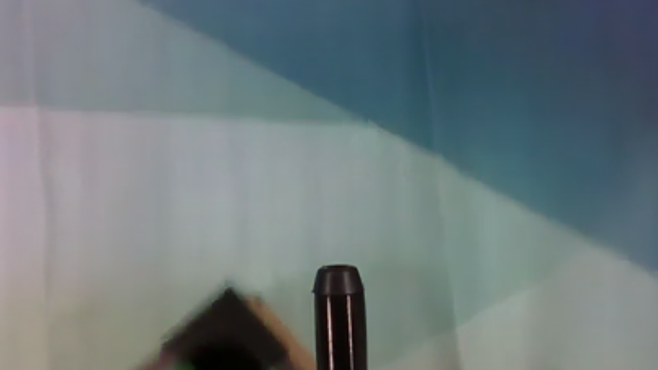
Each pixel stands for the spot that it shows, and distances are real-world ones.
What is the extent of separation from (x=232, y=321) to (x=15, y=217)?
6.03 inches

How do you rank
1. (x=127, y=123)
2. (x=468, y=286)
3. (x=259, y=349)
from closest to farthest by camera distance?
(x=259, y=349) < (x=468, y=286) < (x=127, y=123)

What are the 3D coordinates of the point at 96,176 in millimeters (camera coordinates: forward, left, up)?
(396, 123, 4)

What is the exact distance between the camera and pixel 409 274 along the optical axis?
0.377 m

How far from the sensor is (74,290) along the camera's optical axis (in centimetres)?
38.6

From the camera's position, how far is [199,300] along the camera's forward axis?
38.2 centimetres

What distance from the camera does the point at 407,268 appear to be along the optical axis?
378 millimetres

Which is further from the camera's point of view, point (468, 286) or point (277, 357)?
point (468, 286)

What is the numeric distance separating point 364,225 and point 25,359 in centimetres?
18.9

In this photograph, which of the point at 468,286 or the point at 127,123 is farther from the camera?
the point at 127,123

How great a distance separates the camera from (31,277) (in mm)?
389

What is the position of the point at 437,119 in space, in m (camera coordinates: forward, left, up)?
(0.391, -0.057, 0.034)

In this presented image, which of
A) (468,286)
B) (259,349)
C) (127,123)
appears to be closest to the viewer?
(259,349)

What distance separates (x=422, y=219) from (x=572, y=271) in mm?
81

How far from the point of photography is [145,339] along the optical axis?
1.245ft

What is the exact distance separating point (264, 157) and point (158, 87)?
0.069 meters

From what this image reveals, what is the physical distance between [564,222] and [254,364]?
17.5 cm

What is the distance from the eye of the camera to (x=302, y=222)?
1.265 feet

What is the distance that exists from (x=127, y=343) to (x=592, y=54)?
0.938 ft

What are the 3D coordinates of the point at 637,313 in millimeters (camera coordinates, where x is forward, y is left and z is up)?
(367, -157, -65)

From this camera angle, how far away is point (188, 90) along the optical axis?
402 mm

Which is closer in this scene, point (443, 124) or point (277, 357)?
point (277, 357)

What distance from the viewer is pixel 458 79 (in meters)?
0.394
